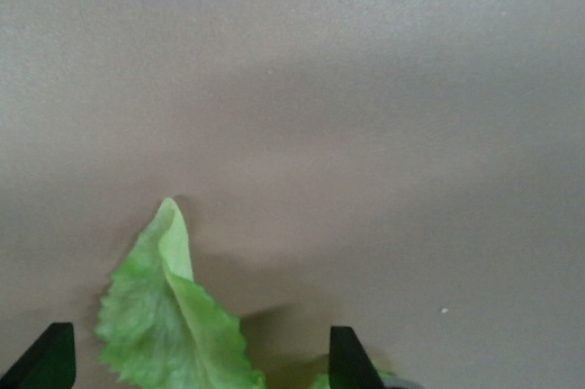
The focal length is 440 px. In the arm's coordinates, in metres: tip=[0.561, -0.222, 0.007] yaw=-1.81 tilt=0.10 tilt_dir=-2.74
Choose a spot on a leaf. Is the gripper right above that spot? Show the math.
Leaf: pixel (172, 343)
Spot straight below the gripper: (206, 335)
Error right in the picture ≈ -0.012 m
Error up in the picture ≈ -0.002 m
Picture right, in the arm's axes = (cos(yaw), sin(yaw)) = (cos(-1.81), sin(-1.81)) = (-0.237, -0.972)
Picture up, in the arm's axes = (-sin(yaw), cos(yaw)) = (0.972, -0.237)
Move = error right · picture right + error up · picture up = -0.012 · (-0.237, -0.972) + (-0.002) · (0.972, -0.237) = (0.001, 0.012) m
New position = tip + move = (0.561, -0.222) + (0.001, 0.012) = (0.562, -0.210) m
Distance to move = √(0.001² + 0.012²) = 0.012 m
Lined up (within 0.02 m)? 0.012 < 0.02, so yes
